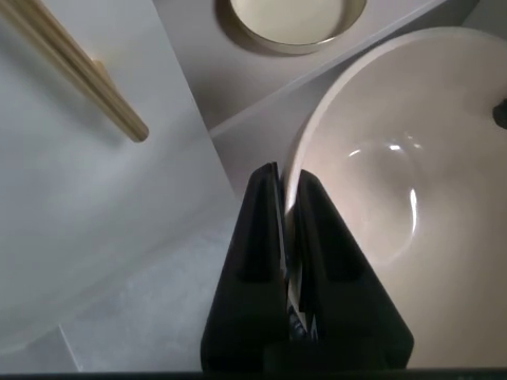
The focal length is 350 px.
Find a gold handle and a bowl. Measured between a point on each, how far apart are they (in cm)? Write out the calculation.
Gold handle: at (77, 63), depth ~ 12.7 cm
Bowl: at (465, 195), depth ~ 17.5 cm
Difference in the image plane ~ 17.9 cm
Depth difference = 17.5 - 12.7 = 4.8 cm
Distance = sqrt(difference in the image plane**2 + depth difference**2) = sqrt(17.9**2 + 4.8**2) = 18.5 cm
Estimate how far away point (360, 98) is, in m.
0.145
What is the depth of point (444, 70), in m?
0.139
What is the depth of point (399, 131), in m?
0.168
